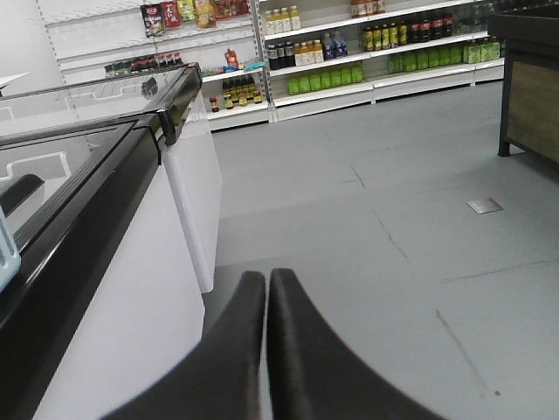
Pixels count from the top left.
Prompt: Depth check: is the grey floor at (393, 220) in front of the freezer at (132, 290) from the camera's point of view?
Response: nope

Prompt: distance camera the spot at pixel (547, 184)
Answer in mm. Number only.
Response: 2061

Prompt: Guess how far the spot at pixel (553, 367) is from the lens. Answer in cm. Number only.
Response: 116.2

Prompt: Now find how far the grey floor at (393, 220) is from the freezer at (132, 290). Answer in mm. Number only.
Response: 1584

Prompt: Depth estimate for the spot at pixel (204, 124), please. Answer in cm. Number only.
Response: 161.9

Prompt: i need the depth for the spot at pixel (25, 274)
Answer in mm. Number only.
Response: 367

